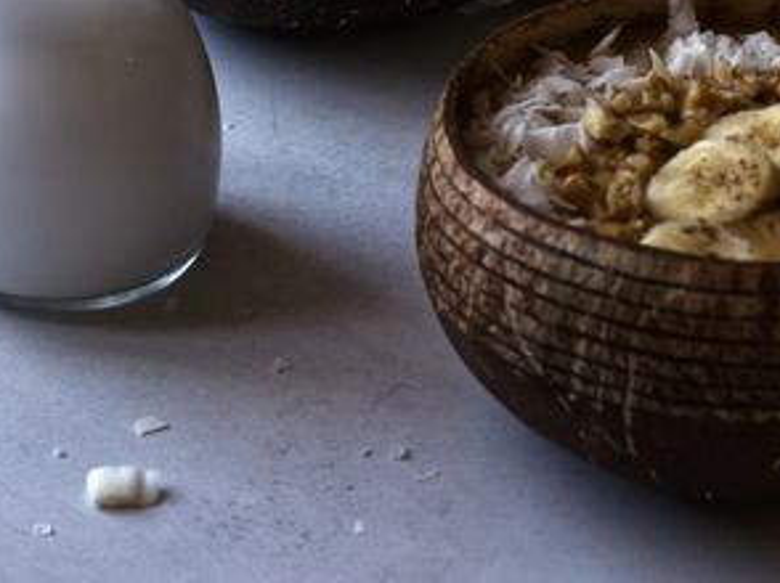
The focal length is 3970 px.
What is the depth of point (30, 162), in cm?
89.0
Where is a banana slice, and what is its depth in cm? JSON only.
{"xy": [715, 181], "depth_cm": 84.8}
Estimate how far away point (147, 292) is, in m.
0.920
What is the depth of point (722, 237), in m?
0.837
